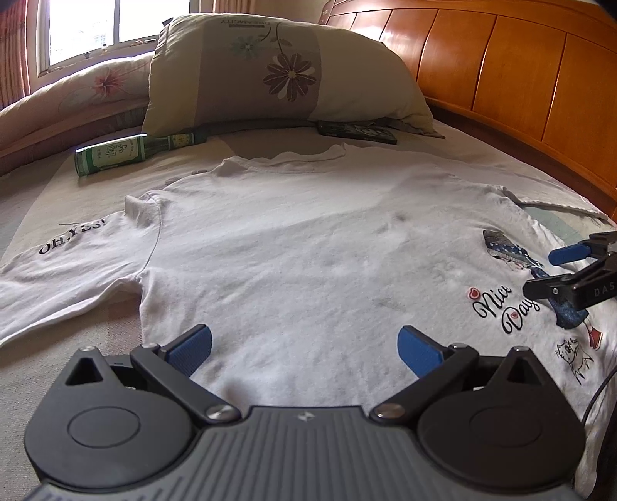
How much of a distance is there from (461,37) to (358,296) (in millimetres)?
1025

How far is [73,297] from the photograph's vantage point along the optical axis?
170 mm

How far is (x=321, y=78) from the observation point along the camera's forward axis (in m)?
0.498

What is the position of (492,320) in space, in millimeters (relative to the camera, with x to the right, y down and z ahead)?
(142, 47, 181)

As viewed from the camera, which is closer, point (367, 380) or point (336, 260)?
point (367, 380)

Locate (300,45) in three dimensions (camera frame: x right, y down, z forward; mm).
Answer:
(-9, -445, 475)

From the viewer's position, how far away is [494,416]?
0.050 m

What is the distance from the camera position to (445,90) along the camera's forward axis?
0.772 metres

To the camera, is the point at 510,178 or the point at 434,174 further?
the point at 510,178

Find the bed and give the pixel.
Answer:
(50, 193)

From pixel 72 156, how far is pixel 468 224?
761 millimetres

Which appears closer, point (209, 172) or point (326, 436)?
point (326, 436)

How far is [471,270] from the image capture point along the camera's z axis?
0.226m

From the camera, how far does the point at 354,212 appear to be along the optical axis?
0.917ft

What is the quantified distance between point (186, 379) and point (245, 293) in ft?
0.394

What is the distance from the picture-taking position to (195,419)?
0.201ft

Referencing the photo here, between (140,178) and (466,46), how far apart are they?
1015mm

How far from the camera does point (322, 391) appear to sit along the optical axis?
0.458 feet
